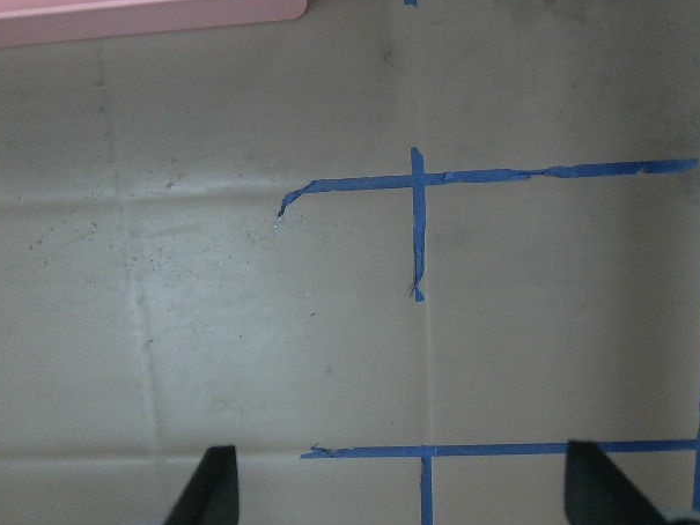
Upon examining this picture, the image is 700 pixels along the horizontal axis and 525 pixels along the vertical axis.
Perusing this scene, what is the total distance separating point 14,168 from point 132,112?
0.117m

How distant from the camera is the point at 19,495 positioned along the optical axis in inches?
20.57

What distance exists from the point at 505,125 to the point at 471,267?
11.8cm

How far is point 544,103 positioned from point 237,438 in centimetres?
39.1

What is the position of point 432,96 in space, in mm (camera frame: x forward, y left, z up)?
(426, -65, 132)

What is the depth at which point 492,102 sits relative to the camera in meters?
0.424

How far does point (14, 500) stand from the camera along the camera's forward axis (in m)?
0.524

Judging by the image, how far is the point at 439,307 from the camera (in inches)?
18.01

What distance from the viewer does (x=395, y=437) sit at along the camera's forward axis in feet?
1.582

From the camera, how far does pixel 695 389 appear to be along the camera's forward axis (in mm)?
453

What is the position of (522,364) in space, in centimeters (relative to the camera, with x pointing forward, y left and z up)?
(46.1, -14.8, -8.8)

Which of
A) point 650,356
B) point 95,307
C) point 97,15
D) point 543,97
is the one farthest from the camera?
point 95,307

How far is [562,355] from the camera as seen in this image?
17.99 inches

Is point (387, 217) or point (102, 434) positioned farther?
point (102, 434)

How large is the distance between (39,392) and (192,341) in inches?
6.15

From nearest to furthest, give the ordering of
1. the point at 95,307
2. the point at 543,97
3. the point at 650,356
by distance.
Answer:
the point at 543,97, the point at 650,356, the point at 95,307

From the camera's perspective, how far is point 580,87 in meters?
0.417

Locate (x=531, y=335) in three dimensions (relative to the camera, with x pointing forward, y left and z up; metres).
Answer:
(0.456, -0.155, -0.063)

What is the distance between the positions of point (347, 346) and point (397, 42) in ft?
0.833

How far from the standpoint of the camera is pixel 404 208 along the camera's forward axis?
44.4 cm

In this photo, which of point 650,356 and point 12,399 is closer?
point 650,356

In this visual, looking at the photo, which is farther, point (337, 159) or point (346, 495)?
point (346, 495)

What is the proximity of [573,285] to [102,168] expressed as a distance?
0.407m
